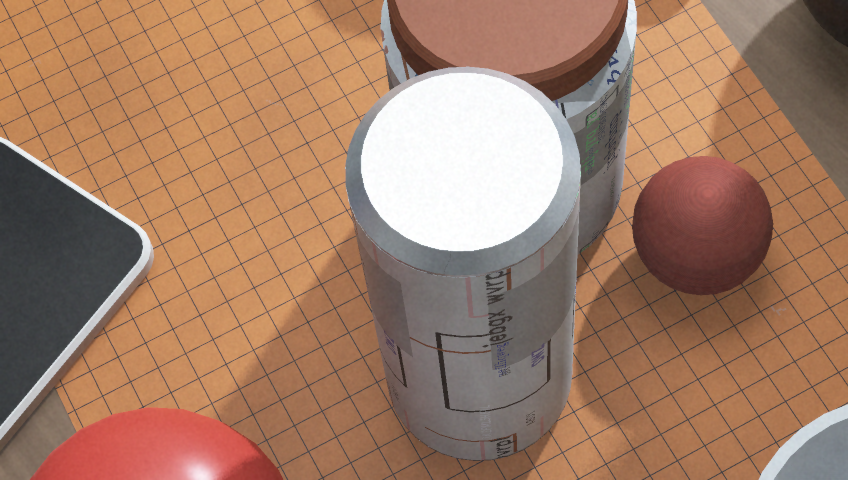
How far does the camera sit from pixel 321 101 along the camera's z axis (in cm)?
57.2

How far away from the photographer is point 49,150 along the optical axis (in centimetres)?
57.0

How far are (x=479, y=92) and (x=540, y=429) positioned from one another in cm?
12.8

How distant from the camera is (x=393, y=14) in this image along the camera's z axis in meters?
0.454

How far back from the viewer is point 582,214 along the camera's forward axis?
51.5 centimetres

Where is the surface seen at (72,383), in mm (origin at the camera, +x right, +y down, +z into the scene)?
(-103, 42, 536)

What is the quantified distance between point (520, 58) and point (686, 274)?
3.90 inches

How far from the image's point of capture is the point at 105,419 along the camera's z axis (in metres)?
0.474

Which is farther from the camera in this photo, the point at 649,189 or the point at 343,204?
the point at 343,204

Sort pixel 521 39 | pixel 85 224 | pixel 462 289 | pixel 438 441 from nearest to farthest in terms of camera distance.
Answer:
pixel 462 289, pixel 521 39, pixel 438 441, pixel 85 224

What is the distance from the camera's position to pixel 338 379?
0.532 meters

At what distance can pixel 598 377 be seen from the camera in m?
0.527

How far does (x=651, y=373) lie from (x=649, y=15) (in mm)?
121

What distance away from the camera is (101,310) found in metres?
0.537

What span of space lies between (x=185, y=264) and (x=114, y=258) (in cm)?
2.1

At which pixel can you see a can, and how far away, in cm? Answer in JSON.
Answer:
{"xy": [469, 256], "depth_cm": 39.9}

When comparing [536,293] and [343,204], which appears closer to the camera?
[536,293]

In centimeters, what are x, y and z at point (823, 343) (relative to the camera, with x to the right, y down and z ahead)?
(11.5, 3.0, 52.8)
